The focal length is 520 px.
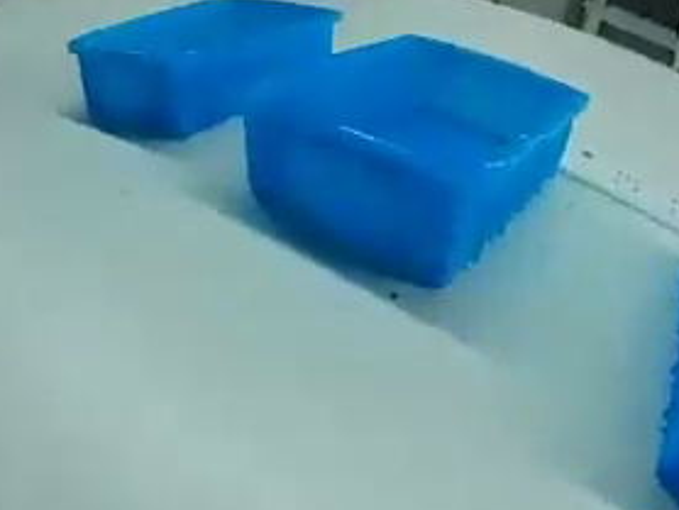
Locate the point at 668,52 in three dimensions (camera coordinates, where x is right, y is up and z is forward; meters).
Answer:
(1.457, 0.957, 1.856)

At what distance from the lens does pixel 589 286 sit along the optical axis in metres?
0.224

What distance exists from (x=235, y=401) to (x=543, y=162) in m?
0.194

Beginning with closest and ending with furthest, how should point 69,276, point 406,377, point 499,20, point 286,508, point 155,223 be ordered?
point 286,508
point 406,377
point 69,276
point 155,223
point 499,20

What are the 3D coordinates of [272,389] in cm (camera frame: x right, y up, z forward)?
(-2.2, -4.4, 16.7)

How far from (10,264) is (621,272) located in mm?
296

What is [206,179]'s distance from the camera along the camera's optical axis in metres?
0.268

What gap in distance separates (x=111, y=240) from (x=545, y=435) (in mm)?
199

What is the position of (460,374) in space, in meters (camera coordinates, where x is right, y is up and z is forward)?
(0.043, -0.042, 0.178)

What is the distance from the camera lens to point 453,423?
0.530 feet

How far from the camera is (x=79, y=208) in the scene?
243 millimetres

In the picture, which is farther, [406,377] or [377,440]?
[406,377]

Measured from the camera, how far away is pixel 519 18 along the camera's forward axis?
76.0cm

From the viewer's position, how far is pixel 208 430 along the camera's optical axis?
0.152 meters

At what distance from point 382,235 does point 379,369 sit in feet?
0.186

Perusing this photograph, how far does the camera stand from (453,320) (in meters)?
0.200

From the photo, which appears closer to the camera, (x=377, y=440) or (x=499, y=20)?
(x=377, y=440)

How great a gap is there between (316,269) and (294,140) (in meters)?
0.056

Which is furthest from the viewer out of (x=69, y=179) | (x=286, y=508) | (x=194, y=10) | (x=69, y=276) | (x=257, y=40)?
(x=194, y=10)

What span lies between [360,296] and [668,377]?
137mm

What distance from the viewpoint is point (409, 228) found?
0.653 ft

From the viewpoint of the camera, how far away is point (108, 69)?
0.298 m
